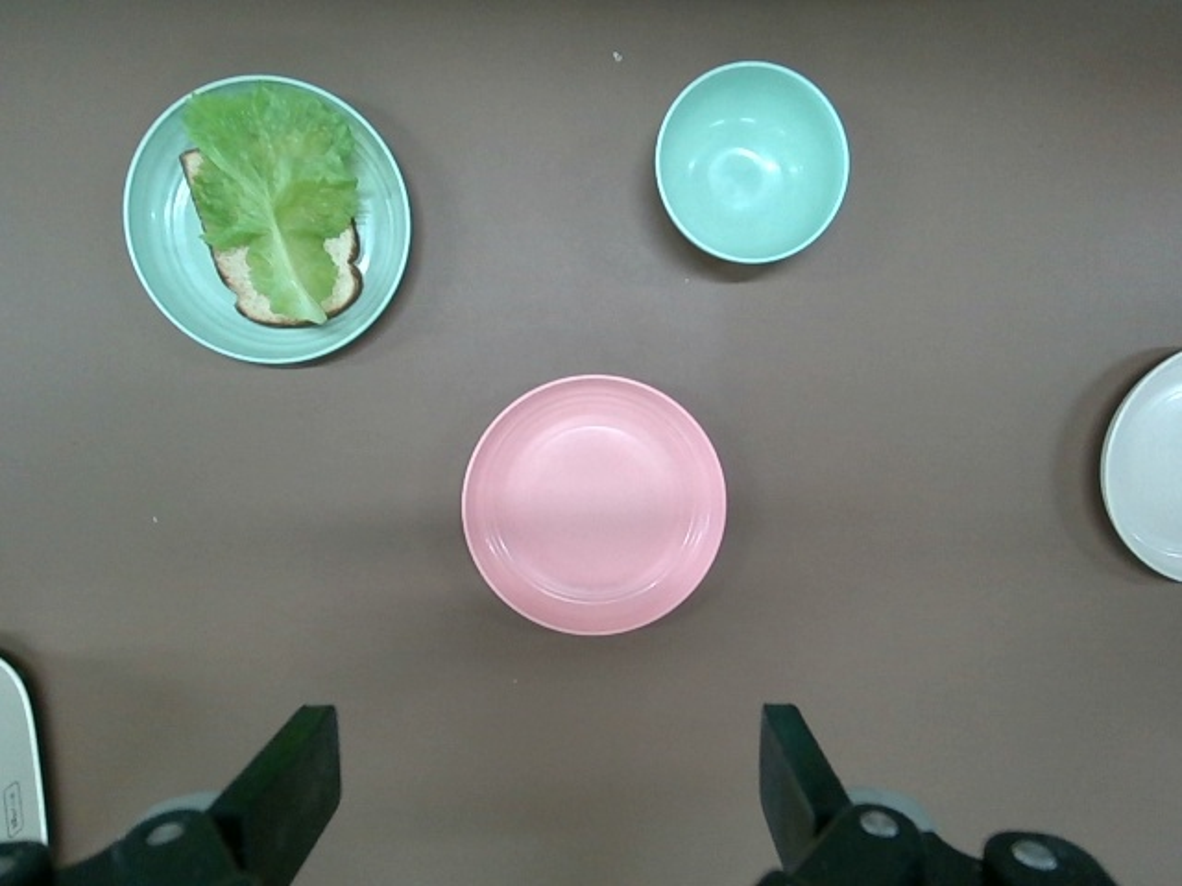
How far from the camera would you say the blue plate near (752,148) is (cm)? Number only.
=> 52.6
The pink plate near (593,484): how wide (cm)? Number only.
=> 19.8
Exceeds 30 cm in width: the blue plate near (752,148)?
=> no
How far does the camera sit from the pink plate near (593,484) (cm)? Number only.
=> 55.8
